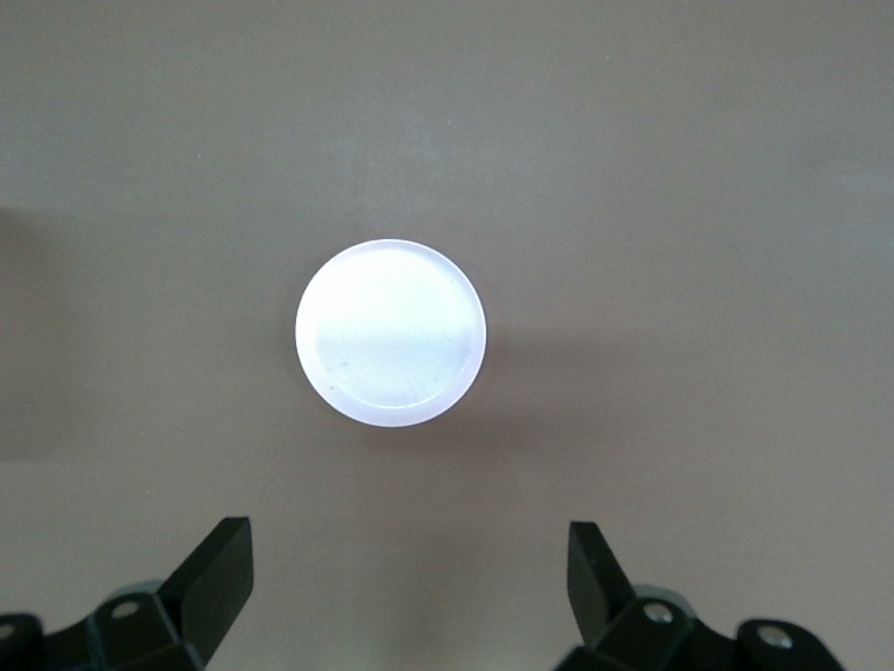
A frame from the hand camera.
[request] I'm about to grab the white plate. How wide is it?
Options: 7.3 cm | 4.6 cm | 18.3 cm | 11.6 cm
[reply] 18.3 cm
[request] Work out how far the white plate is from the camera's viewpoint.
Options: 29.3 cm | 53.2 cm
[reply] 53.2 cm
